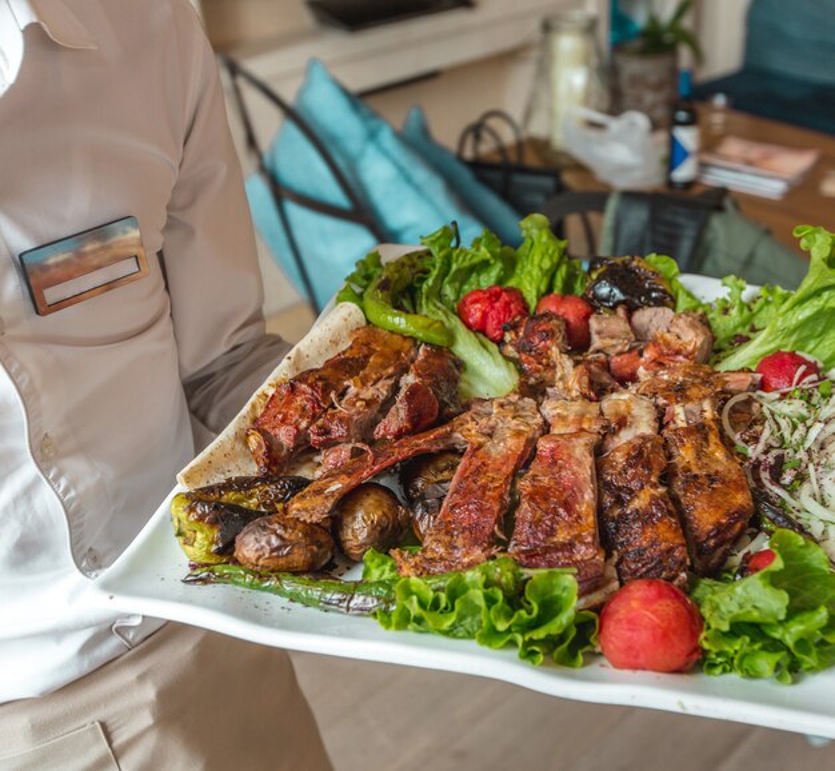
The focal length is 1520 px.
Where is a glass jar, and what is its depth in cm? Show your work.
Pixel: (566, 75)
Edge pixels: (548, 143), (583, 11)
Size in pixels = sqrt((583 - 548)**2 + (143 - 11)**2) = 137 px
Actual size ~ 30.8 cm
Depth = focal length * actual size / size in pixels = 1520 * 30.8 / 137 = 341.7 cm
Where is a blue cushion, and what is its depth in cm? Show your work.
Pixel: (367, 175)
Edge pixels: (274, 140), (468, 242)
Size in pixels = sqrt((468 - 274)**2 + (242 - 140)**2) = 219 px
Actual size ~ 41.8 cm
Depth = focal length * actual size / size in pixels = 1520 * 41.8 / 219 = 290.1 cm
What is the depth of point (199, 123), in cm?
161.3
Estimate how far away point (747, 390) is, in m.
1.57
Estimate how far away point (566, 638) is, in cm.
131.4
